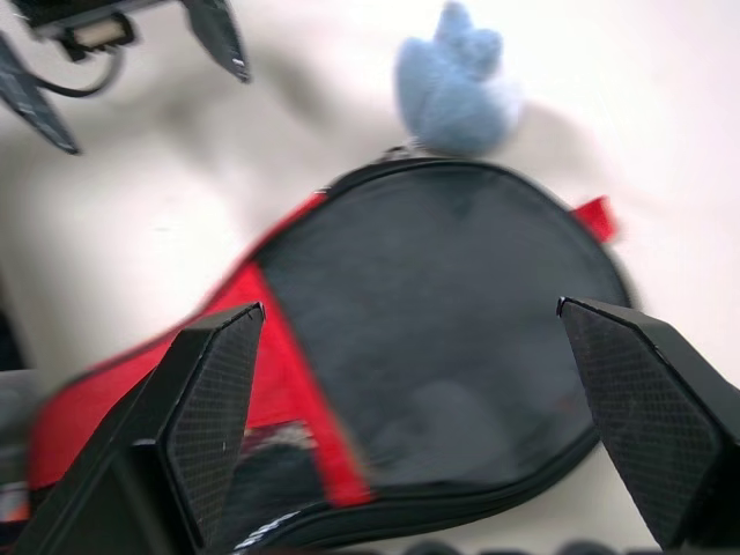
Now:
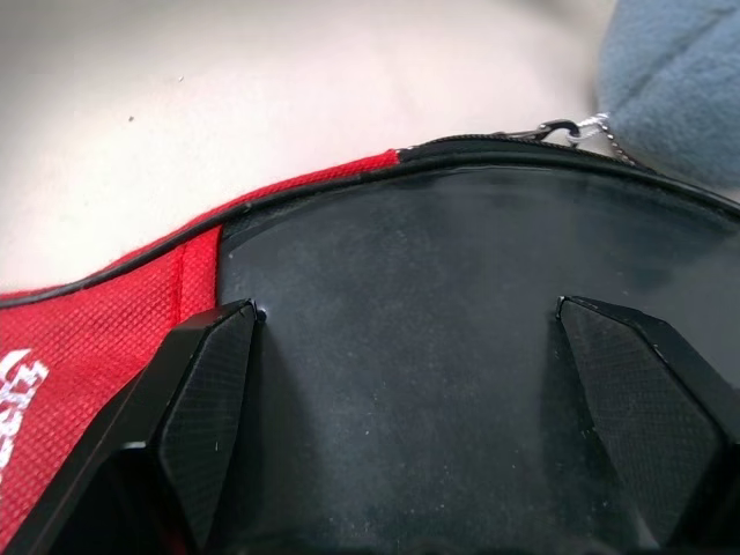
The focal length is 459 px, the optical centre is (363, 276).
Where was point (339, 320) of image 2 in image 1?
[307, 304]
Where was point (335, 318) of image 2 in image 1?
[305, 304]
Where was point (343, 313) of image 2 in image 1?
[308, 300]
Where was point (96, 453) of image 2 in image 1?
on the gripper
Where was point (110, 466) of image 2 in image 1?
on the gripper
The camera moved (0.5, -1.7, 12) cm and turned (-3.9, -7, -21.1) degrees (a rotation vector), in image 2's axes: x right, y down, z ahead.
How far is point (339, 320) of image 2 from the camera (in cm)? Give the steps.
In image 1: (307, 304)
Lens distortion: small
Corrected for the turn = (307, 304) rotated by (3.9, 7, 21.1) degrees = (362, 262)
Disparity in y = 262 - 320 = -58 px
Pixels from centre = 262 - 276 = -14 px
Depth = (focal length · move down - pixels from centre · move ahead) / disparity = (459 · (-1.7) - (-14) · 12) / (-58) = (-780.3 - (-168)) / (-58) = -612.3 / (-58) = 10.6 cm
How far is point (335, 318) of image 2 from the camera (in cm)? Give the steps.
In image 1: (305, 304)
Lens distortion: small
Corrected for the turn = (305, 304) rotated by (3.9, 7, 21.1) degrees = (360, 261)
Disparity in y = 261 - 318 = -57 px
Pixels from centre = 261 - 276 = -15 px
Depth = (focal length · move down - pixels from centre · move ahead) / disparity = (459 · (-1.7) - (-15) · 12) / (-57) = (-780.3 - (-180)) / (-57) = -600.3 / (-57) = 10.5 cm
